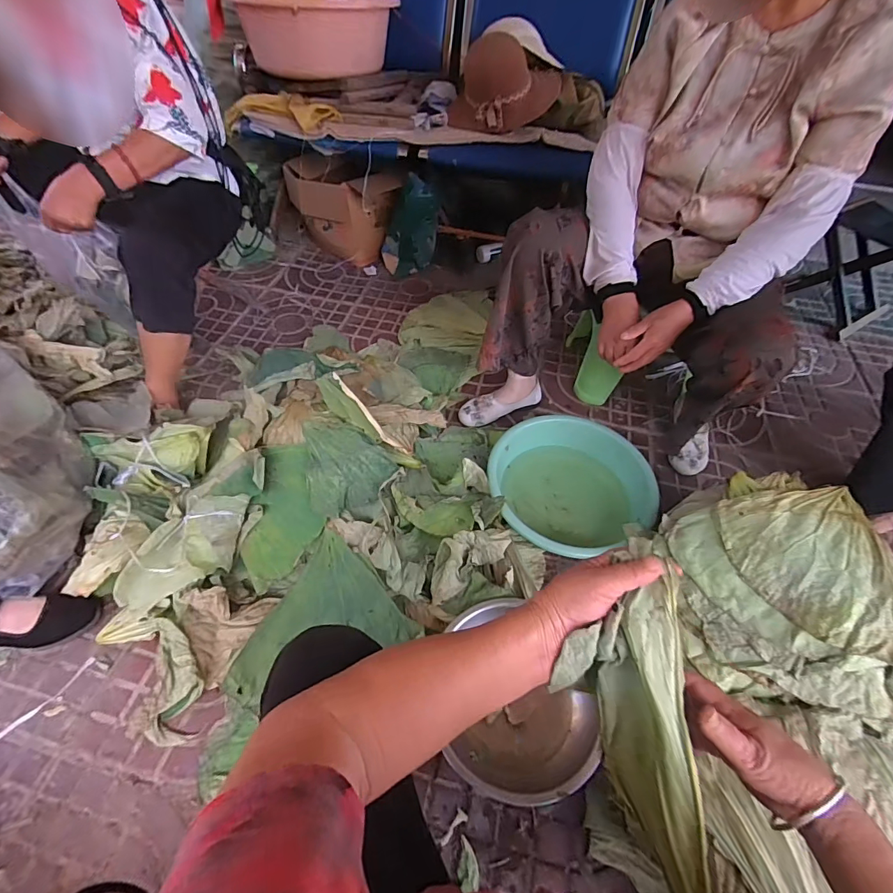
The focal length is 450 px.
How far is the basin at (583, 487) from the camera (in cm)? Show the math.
Endpoints: (488, 487), (658, 487)
Physical size ≈ 36.6 cm
Apparent size = 658 − 488 = 170 px
Distance from the camera = focal length × physical size / apparent size = 450 × 36.6 / 170 = 96.9 cm
